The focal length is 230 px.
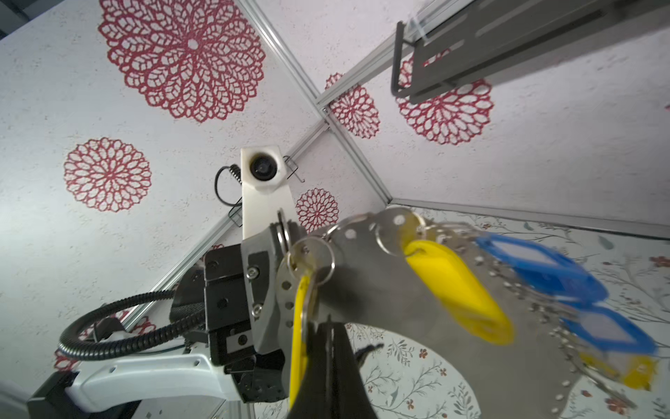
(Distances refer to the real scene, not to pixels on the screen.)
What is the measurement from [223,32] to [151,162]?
0.39 m

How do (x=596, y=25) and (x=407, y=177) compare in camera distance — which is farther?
(x=407, y=177)

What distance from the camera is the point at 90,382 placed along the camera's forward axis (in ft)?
0.84

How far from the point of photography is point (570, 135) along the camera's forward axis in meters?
0.37

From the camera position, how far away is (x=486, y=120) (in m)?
0.45

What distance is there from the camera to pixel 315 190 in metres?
0.82

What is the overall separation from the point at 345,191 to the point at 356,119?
246 mm

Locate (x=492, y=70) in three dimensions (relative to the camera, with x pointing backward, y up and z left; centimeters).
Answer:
(-27.8, 14.8, -18.9)

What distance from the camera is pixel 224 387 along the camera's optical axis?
0.25 metres

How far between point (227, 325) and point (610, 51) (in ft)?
1.60

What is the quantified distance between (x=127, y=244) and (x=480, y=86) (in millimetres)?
866

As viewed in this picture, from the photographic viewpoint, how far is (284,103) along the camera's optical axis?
747 millimetres

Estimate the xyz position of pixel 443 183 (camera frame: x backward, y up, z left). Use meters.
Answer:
(-0.653, 0.053, -0.307)

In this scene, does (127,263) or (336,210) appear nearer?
(127,263)

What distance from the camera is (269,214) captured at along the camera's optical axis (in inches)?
7.61

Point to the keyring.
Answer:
[459,293]

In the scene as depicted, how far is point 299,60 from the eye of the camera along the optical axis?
711mm

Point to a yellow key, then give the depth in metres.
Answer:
(300,326), 0.083 metres

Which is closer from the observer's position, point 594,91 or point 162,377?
point 162,377
